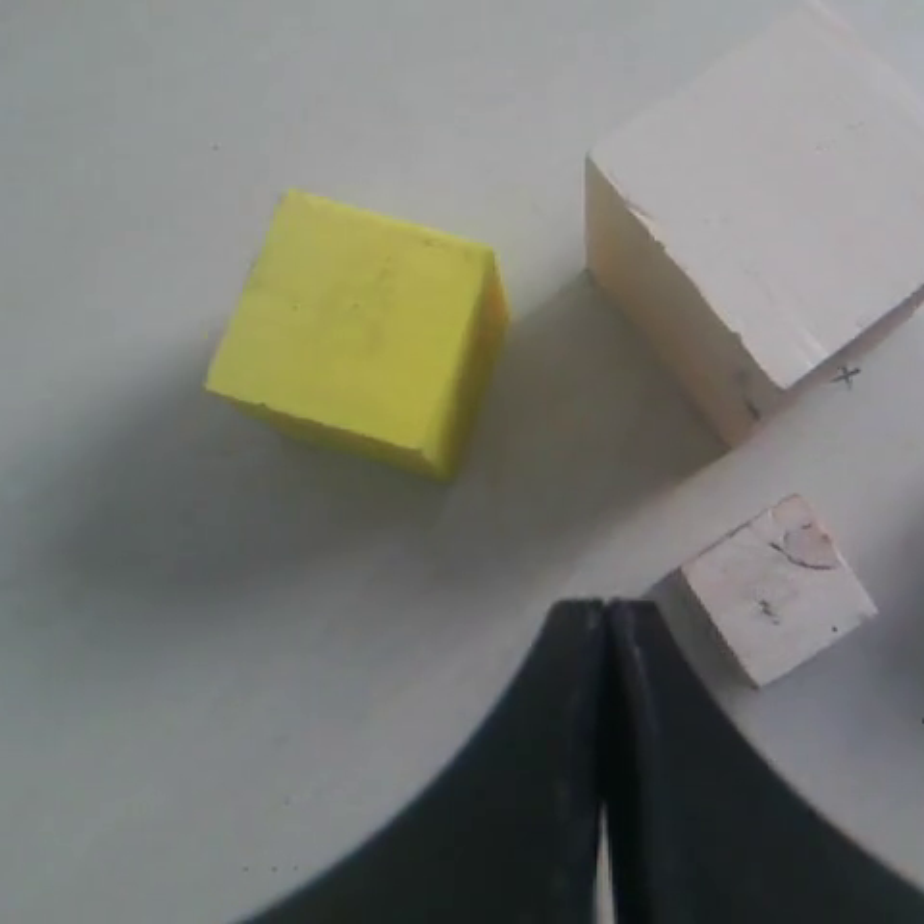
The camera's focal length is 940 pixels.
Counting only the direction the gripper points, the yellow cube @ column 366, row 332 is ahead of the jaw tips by 13.9 centimeters.
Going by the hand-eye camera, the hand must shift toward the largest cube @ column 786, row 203 up.
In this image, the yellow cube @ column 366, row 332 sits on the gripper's left.
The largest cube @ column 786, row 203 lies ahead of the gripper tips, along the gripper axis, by 14.2 centimeters.
